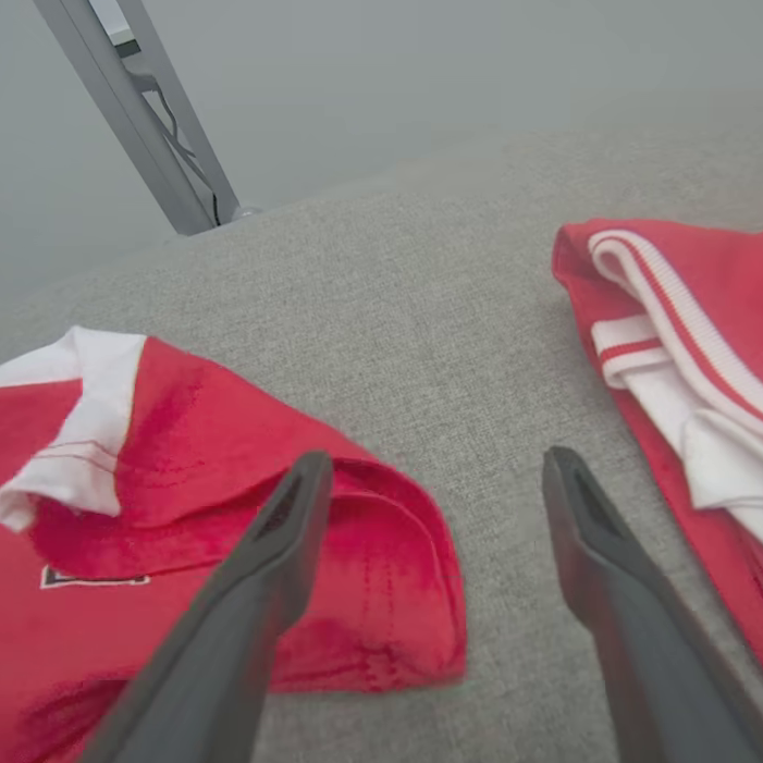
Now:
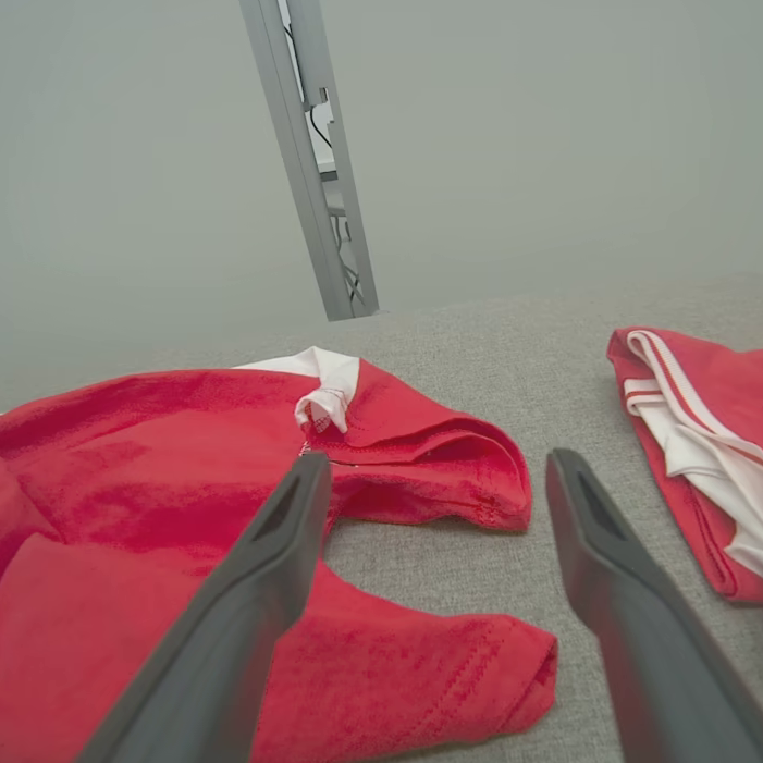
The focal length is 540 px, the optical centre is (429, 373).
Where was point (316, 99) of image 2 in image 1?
out of view
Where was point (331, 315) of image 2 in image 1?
[179, 225]
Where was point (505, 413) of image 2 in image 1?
[402, 400]
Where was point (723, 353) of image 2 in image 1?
[743, 246]
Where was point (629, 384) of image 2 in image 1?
[603, 332]
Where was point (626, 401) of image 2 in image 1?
[601, 363]
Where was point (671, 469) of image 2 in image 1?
[701, 498]
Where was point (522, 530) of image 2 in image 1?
[457, 676]
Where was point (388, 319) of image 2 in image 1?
[222, 237]
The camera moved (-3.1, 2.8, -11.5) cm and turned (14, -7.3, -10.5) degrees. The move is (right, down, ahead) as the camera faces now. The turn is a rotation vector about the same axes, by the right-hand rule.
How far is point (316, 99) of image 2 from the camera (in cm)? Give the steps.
In image 1: out of view, so can't triangulate
Depth by eye ≈ 59.5 cm
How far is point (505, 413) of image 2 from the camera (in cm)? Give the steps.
In image 1: (402, 400)
Lens distortion: small
Corrected for the turn = (402, 400) rotated by (-14, 7.3, 10.5) degrees = (454, 537)
Disparity in y = 537 - 413 = 124 px
Pixels from centre = 537 - 373 = 164 px
Depth = (focal length · move down - pixels from centre · move ahead) / disparity = (540 · 2.8 - 164 · (-11.5)) / 124 = (1512 - (-1886)) / 124 = 3398 / 124 = 27.4 cm
